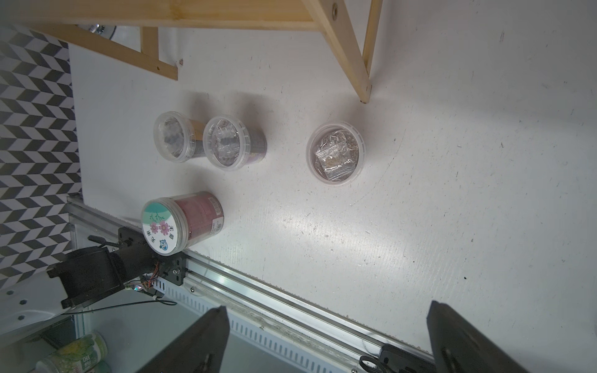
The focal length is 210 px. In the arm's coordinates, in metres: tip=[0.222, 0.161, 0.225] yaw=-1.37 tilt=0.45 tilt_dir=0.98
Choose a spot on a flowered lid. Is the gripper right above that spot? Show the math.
Flowered lid: at (160, 229)
Going straight down, the gripper lands at: (364, 211)
Error right in the image: about -0.286 m
Error up in the image: about -0.031 m
Image right, in the arm's axes = (cos(yaw), sin(yaw)) = (cos(-1.37), sin(-1.37)) = (0.199, -0.980)
Image up, in the arm's axes = (-sin(yaw), cos(yaw)) = (0.980, 0.199)
Move = error right * image right + error up * image up = -0.286 * (0.199, -0.980) + (-0.031) * (0.980, 0.199) = (-0.087, 0.274) m
Target = tip + move = (0.222, 0.161) + (-0.087, 0.274) = (0.135, 0.435) m
Length of the move = sqrt((-0.087)^2 + 0.274^2) = 0.287 m
Lined up (within 0.02 m)? 0.287 >= 0.02, so no
